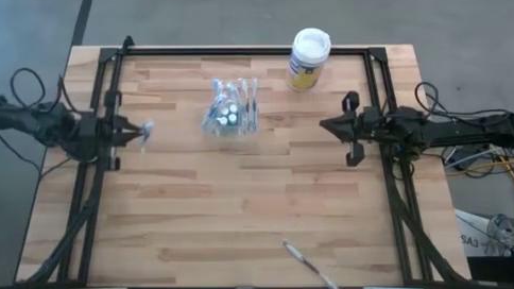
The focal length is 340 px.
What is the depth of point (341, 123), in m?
0.863
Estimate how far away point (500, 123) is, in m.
0.798
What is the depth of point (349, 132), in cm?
82.2
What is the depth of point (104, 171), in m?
0.738
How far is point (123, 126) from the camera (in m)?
0.763
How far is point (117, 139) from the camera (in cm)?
75.1
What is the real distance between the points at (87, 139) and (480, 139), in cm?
94.2
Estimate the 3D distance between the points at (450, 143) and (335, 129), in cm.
32.1
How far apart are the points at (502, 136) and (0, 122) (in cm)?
126.8
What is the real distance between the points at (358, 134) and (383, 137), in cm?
6.5
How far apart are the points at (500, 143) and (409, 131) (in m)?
0.283
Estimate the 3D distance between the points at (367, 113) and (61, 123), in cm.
68.3
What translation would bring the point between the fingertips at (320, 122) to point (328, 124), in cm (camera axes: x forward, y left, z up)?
-0.9, -1.9, -0.5
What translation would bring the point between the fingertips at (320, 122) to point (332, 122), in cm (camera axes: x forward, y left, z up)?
-0.1, -3.2, 0.0
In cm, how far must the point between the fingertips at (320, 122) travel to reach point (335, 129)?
3.9
